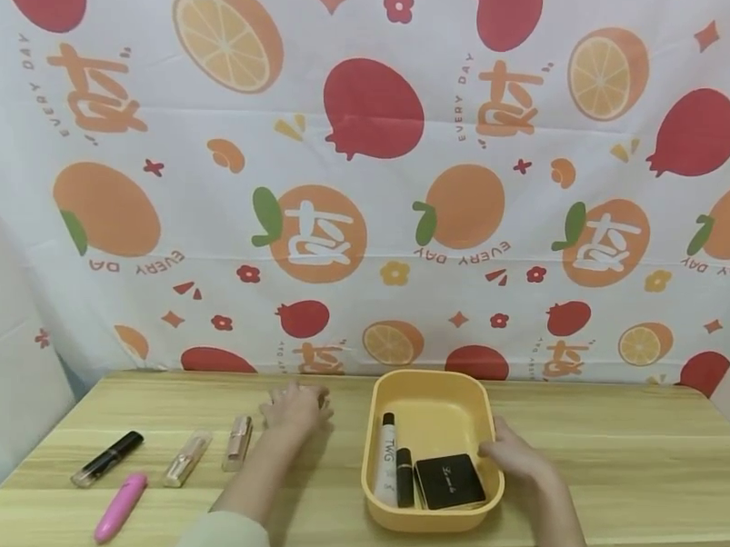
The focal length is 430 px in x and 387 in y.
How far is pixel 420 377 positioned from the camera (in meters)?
0.62

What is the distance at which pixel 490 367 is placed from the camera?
71.3cm

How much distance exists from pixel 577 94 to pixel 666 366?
21.99 inches

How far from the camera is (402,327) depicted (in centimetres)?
67.5

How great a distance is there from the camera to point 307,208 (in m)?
0.57

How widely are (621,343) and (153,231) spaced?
0.73m

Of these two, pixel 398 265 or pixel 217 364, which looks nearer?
pixel 398 265

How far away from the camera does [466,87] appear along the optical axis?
1.592ft

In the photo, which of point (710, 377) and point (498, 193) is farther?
point (710, 377)

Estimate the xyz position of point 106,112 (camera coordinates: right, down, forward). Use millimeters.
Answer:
(-264, -185, 515)

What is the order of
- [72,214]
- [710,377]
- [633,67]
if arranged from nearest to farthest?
[633,67] < [72,214] < [710,377]

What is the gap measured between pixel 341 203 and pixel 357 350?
271 millimetres

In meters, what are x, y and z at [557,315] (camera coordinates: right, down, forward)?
(0.312, 0.076, 0.657)

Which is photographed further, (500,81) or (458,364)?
(458,364)

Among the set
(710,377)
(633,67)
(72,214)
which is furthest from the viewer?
(710,377)

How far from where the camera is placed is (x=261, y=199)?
562mm

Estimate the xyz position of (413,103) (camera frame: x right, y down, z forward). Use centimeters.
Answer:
(5.6, -21.6, 49.8)

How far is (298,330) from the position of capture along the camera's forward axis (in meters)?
0.67

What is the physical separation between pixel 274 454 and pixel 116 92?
440 mm

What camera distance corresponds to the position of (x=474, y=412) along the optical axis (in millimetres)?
599

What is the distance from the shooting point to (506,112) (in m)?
0.50

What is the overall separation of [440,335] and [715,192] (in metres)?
0.47

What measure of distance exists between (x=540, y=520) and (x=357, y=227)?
0.44m
